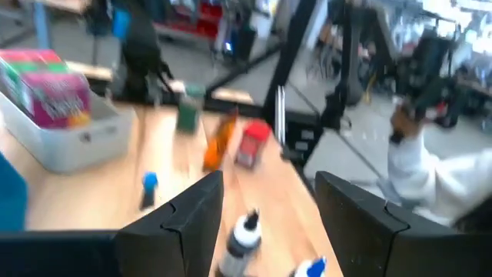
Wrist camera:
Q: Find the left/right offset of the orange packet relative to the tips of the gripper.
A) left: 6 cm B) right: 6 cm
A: A
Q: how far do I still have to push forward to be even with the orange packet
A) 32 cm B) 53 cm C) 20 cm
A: A
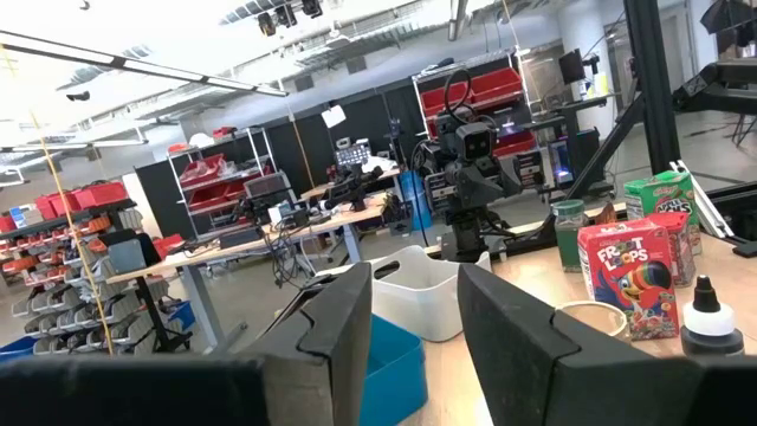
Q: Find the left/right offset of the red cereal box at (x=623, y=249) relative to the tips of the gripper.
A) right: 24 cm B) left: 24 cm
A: A
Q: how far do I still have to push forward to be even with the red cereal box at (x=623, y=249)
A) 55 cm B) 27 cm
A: B
